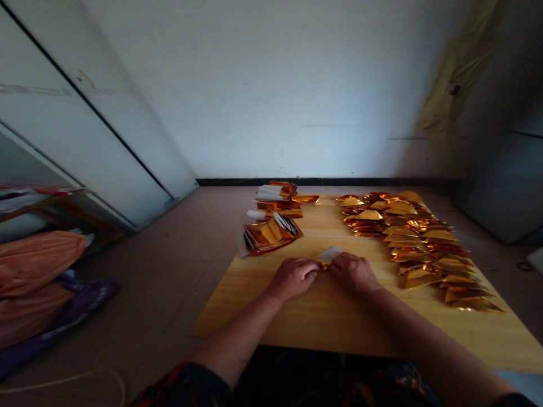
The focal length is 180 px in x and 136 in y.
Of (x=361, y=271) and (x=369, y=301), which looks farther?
(x=361, y=271)

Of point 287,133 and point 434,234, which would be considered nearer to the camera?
point 434,234

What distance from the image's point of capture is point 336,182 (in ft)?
5.809

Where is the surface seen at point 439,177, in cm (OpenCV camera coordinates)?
(141.1, -29.3, 124.3)

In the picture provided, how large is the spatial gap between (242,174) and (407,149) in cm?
151.8

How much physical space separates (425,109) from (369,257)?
1506 mm

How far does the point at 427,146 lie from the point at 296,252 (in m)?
1.615

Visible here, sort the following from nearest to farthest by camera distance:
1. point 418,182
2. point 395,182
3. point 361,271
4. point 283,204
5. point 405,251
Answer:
1. point 361,271
2. point 405,251
3. point 283,204
4. point 418,182
5. point 395,182

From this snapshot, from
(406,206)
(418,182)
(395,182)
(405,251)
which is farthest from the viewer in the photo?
(395,182)

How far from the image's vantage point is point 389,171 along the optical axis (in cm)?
148.3

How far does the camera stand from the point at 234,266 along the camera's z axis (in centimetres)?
49.3

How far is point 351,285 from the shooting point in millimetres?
324

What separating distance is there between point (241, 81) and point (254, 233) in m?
1.432

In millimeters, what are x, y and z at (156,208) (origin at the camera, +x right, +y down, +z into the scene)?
(-917, 48, 1713)

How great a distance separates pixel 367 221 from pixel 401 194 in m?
0.235

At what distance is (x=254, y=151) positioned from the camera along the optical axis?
163.6 centimetres

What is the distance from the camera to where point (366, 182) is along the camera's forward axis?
1.735 metres

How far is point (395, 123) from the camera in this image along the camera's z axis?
3.933 ft

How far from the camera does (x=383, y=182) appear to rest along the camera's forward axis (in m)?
1.627

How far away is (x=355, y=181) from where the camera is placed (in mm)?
1731

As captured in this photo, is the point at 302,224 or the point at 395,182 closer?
the point at 302,224

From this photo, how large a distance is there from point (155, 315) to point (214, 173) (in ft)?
4.531

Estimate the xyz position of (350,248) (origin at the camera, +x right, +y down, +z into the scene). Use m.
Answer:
(0.211, 0.163, 0.450)
